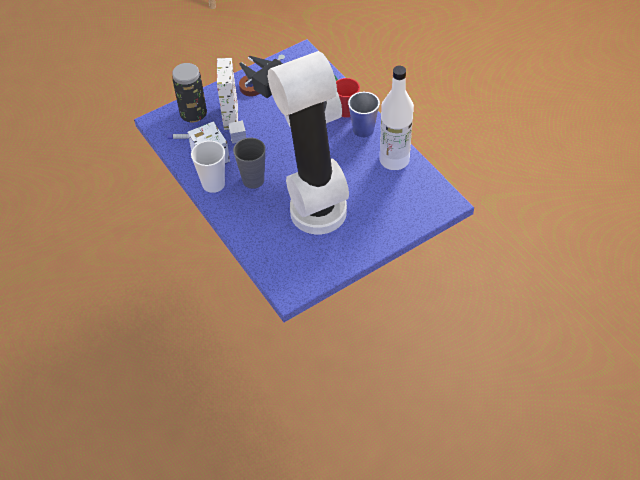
Q: I want to know how far the spot at (235, 137) is from the camera.
A: The z-distance from the camera to the spot at (235, 137) is 2.35m.
Q: Camera-to-spot at (409, 144) range?
A: From the look of it, the spot at (409, 144) is 2.25m from the camera.
Q: I want to know how far the bottle seen at (396, 124) is from the camera.
A: Measured from the camera, the bottle seen at (396, 124) is 2.17m away.
Q: Which one is closer to the lens, the spot at (403, 95) or the spot at (143, 15), in this image?
A: Comparing the spot at (403, 95) with the spot at (143, 15), the nearer to the camera is the spot at (403, 95).
Q: Distance from the jar seen at (189, 92) to the spot at (235, 137)?
A: Measured in 3D, the distance from the spot at (235, 137) to the jar seen at (189, 92) is 0.16m.
Q: Between the block seen at (237, 131) and the cup seen at (251, 161), how far is it?
A: The distance from the cup seen at (251, 161) to the block seen at (237, 131) is 0.19m.
Q: Depth estimate for the cup seen at (251, 161), please.
A: The distance from the camera to the cup seen at (251, 161) is 2.18m.
